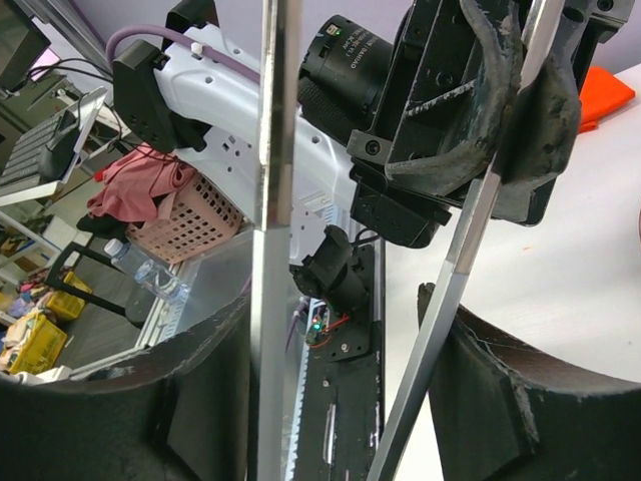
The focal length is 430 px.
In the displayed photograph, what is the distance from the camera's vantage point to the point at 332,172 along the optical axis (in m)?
0.313

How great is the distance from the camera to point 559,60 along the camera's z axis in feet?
0.309

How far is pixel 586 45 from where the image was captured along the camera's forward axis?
0.162 meters

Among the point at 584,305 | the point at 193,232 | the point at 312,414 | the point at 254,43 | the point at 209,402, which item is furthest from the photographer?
the point at 193,232

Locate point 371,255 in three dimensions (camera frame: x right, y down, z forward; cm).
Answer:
(8.0, 2.3, 67.5)

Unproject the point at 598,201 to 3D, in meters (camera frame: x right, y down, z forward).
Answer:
(0.345, -0.048, 0.515)

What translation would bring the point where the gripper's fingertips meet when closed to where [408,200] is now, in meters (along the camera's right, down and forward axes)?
(0.050, -0.043, 0.130)

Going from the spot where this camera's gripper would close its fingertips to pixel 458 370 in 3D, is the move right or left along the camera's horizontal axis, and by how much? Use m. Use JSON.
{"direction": "right", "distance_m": 0.023}

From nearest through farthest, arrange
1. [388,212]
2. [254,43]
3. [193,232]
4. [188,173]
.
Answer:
[388,212]
[254,43]
[188,173]
[193,232]

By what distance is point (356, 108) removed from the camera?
24.5 centimetres

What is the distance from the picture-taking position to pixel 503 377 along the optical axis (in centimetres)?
6.9

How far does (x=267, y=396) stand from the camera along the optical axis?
10.0 centimetres

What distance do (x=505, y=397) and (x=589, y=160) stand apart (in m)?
0.614

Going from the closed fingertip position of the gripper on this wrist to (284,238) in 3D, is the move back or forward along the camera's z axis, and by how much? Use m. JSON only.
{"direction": "back", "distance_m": 0.055}

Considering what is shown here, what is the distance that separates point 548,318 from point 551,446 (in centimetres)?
46.8

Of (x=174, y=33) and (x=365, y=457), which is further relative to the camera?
(x=365, y=457)

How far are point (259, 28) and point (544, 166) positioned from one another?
2.295 ft

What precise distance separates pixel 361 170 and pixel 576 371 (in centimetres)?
23.0

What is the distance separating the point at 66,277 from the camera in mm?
3558

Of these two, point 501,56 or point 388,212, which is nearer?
point 501,56

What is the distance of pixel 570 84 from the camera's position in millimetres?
86

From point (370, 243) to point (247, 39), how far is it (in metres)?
0.382

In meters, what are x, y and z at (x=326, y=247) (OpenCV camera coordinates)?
(0.008, 0.008, 0.549)

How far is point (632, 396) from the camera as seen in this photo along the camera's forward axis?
1.58 inches

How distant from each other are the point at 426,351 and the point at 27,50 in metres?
0.745

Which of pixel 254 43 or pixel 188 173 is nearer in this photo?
pixel 254 43

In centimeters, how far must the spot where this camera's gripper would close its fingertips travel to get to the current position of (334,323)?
49.2
